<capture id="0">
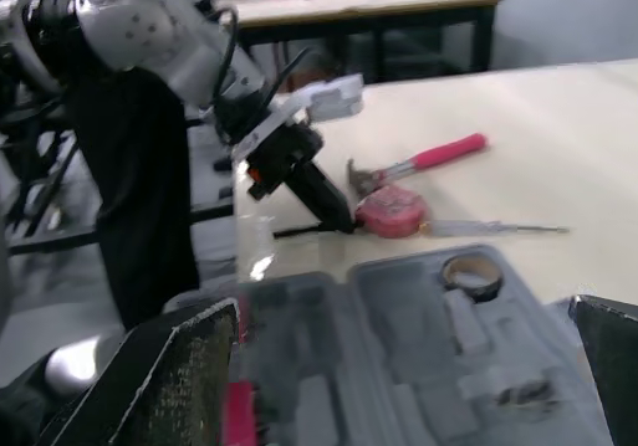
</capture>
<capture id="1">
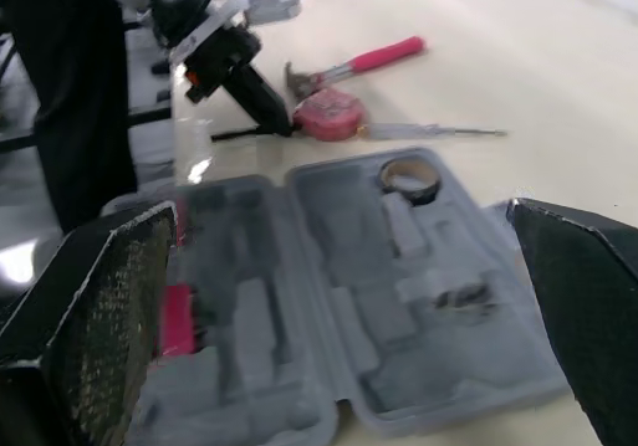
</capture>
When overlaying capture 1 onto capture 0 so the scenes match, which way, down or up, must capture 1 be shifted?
Down.
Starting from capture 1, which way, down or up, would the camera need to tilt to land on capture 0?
Up.
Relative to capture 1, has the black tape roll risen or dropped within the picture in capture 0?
Dropped.
